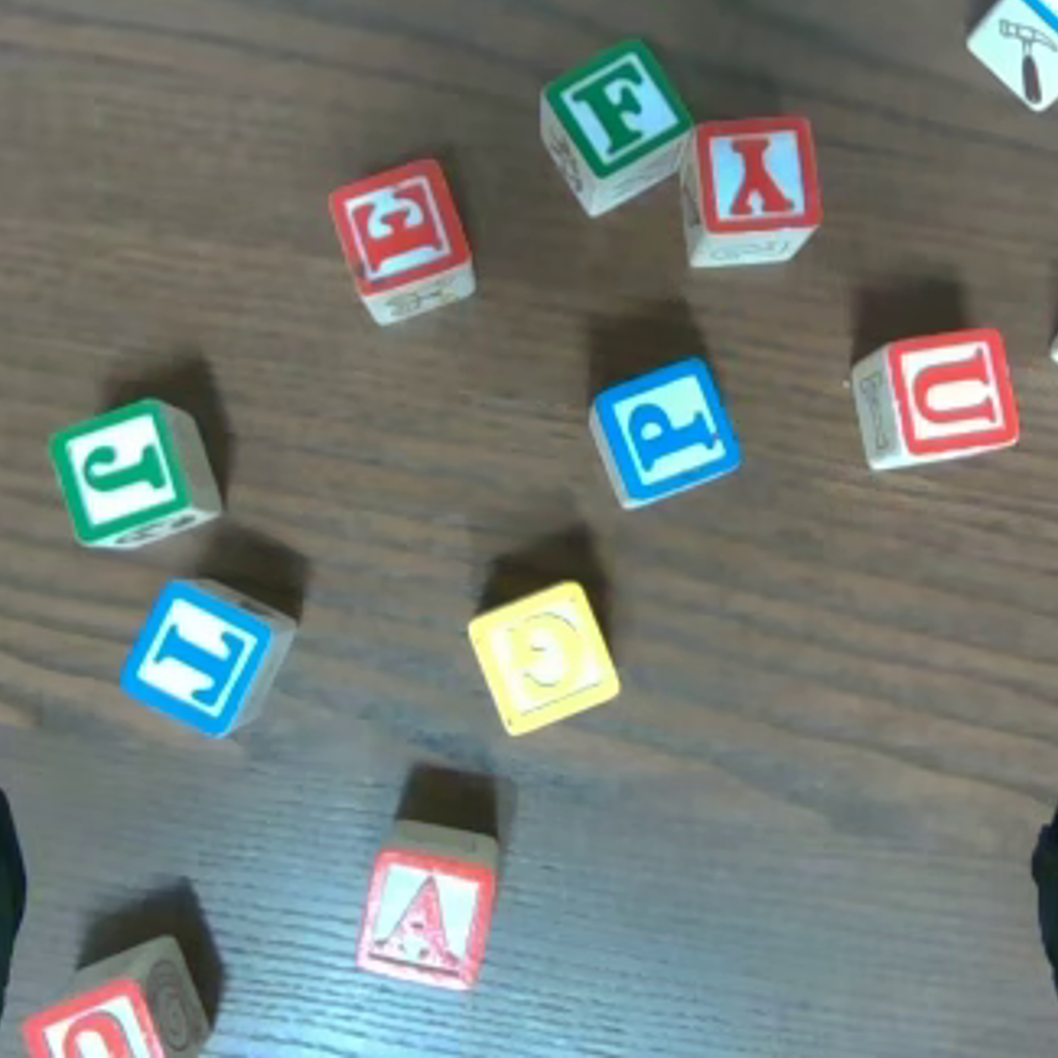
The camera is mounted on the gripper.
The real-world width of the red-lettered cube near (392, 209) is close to 1in.
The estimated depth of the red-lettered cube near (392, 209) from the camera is 11in.
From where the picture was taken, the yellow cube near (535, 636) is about 10in away.
